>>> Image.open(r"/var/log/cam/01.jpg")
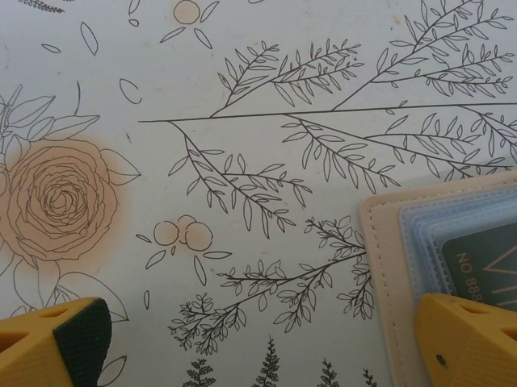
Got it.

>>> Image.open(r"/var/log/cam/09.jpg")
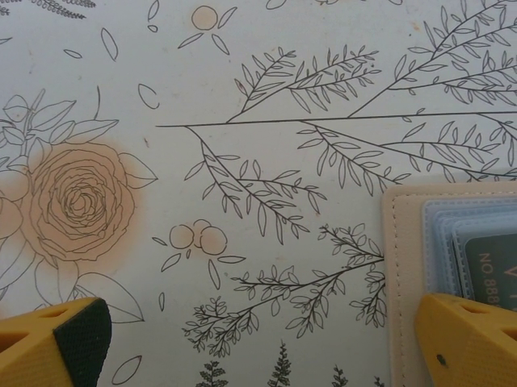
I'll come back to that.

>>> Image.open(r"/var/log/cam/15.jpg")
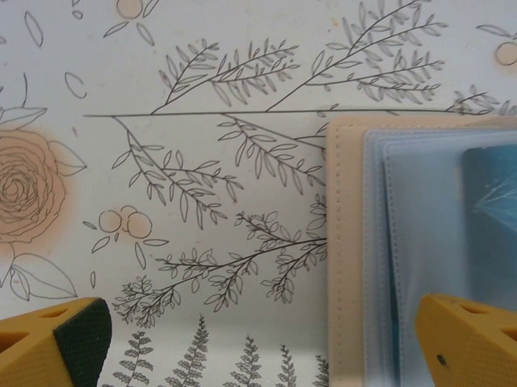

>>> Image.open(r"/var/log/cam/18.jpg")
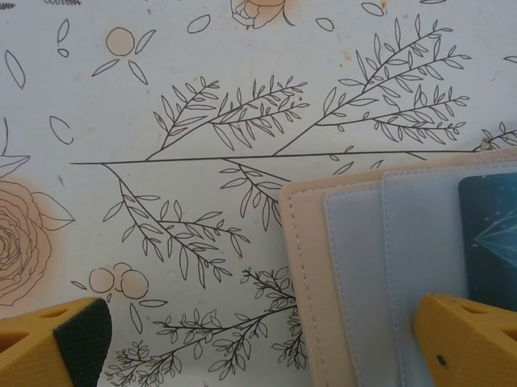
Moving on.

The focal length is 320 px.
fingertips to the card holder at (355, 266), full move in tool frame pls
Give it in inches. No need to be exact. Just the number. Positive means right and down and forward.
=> [1, 0, 0]
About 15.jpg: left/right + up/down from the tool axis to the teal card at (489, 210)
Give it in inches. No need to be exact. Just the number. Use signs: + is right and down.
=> [3, -1]
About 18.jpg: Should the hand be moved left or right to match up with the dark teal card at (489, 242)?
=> right
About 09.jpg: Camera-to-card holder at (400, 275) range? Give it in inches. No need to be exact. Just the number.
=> 4
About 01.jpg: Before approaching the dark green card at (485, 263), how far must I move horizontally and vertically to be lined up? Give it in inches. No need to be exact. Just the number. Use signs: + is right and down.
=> [3, 0]
